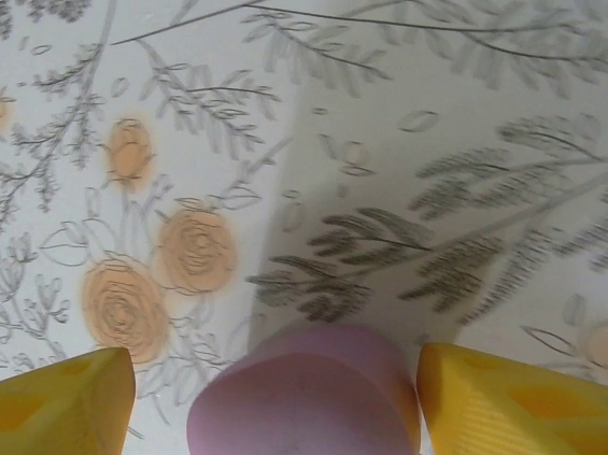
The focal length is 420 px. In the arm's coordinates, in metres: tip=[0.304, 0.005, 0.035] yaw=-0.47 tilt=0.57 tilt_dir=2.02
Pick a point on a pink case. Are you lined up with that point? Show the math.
Pink case: pixel (324, 395)
Spot straight below the gripper: (276, 366)
Offset right in the image ≈ 0.012 m
Offset up in the image ≈ -0.003 m
Image right, in the arm's axes = (cos(yaw), sin(yaw)) = (cos(-0.47), sin(-0.47)) = (0.892, -0.453)
Image up, in the arm's axes = (-sin(yaw), cos(yaw)) = (0.453, 0.892)
Move = offset right × image right + offset up × image up = 0.012 × (0.892, -0.453) + (-0.003) × (0.453, 0.892) = (0.009, -0.008) m
Target = tip + move = (0.304, 0.005) + (0.009, -0.008) = (0.313, -0.003) m
Length of the move = √(0.009² + (-0.008)²) = 0.012 m
Lined up (within 0.02 m)? 0.012 < 0.02, so yes
